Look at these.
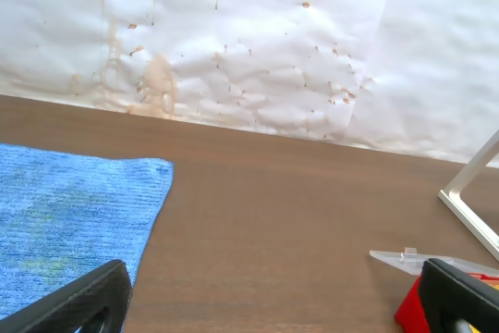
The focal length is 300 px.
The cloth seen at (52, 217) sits 32 centimeters from the gripper's fingertips.
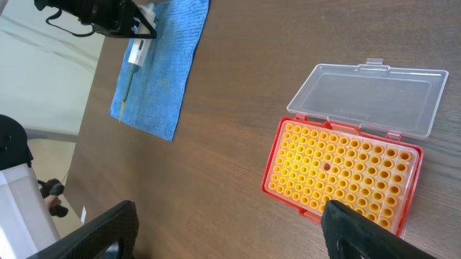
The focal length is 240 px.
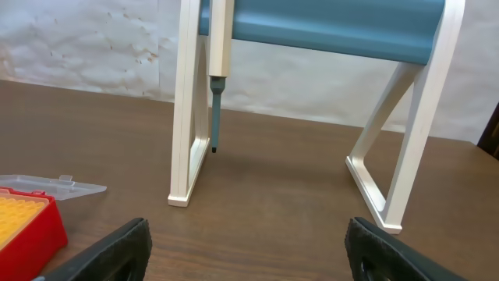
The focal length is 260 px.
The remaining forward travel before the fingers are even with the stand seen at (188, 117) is 21 centimeters.
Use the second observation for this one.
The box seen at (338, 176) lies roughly 15 centimeters from the fingertips.
